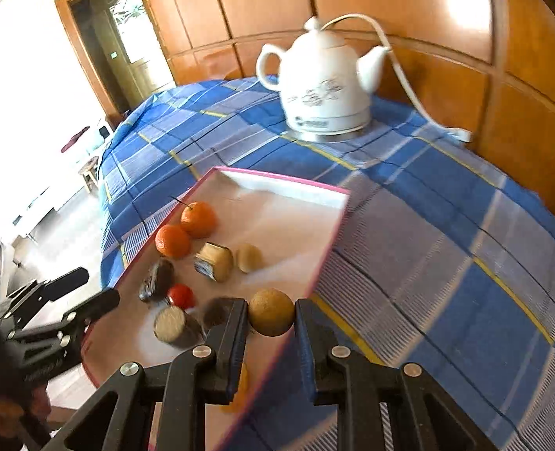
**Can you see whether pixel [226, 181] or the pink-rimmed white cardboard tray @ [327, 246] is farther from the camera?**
Pixel [226, 181].

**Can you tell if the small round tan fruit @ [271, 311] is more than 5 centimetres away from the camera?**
Yes.

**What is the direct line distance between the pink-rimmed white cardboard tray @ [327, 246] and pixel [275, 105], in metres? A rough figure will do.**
0.39 metres.

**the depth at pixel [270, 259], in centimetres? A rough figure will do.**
23 centimetres.

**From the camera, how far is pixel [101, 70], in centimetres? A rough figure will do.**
247 centimetres.

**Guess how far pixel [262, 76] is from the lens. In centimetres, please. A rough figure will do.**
38 centimetres.

